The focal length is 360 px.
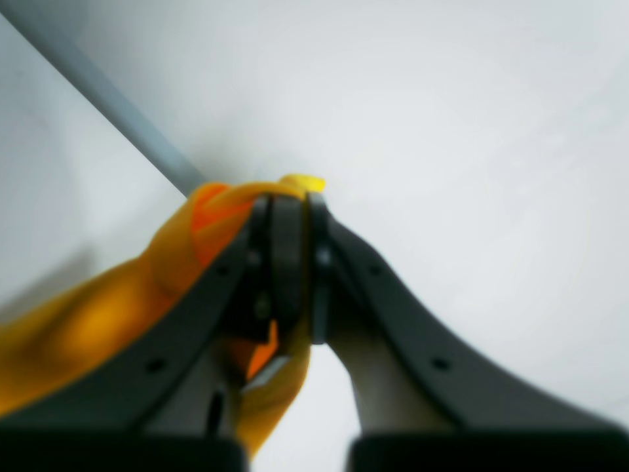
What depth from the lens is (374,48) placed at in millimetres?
459

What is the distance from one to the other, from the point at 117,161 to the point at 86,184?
5.9 centimetres

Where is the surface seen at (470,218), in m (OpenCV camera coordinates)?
(0.219, -0.025, 0.515)

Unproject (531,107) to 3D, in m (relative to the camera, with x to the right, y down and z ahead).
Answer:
(0.260, -0.155, 0.441)

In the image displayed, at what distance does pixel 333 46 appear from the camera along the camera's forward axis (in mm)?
470

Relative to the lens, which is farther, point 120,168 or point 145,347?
point 120,168

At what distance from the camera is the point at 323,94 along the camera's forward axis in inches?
19.64

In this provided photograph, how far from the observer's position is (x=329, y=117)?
0.509 metres

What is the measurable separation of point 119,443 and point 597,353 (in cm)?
70.2

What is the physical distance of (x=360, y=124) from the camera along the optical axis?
501 millimetres

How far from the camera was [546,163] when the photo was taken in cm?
46.3

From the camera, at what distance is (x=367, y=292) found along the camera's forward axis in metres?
0.078

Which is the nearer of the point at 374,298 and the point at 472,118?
the point at 374,298

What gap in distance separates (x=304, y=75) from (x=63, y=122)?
12.93 inches

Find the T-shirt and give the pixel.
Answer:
(78, 329)

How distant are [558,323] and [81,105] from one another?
2.500ft

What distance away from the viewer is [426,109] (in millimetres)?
471
